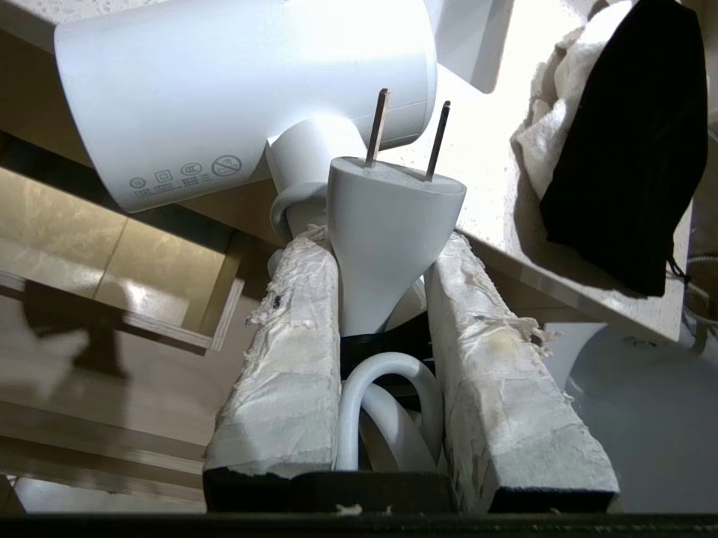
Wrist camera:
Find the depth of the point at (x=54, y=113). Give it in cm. about 43.9 cm
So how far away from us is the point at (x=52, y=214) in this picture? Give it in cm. about 94.6 cm
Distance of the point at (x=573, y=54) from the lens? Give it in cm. about 44.1 cm
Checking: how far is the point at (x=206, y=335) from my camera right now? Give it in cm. about 74.6 cm
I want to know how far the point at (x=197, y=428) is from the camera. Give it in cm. about 80.7 cm
